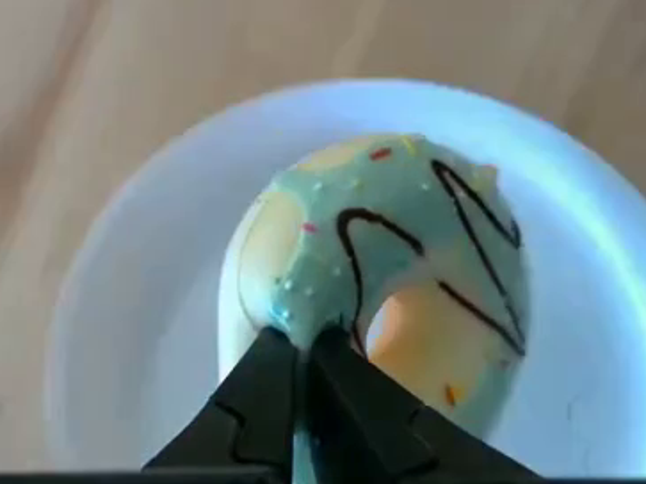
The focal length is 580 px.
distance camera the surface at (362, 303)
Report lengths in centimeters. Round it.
Maybe 11 cm.

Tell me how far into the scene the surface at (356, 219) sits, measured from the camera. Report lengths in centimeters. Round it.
That's 11 cm.

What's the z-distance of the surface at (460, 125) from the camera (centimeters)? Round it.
The surface at (460, 125) sits about 18 cm away.

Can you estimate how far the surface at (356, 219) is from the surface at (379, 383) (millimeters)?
Close to 37 mm.

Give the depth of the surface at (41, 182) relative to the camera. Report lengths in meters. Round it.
Approximately 0.20 m.

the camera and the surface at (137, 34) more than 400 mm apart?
nope

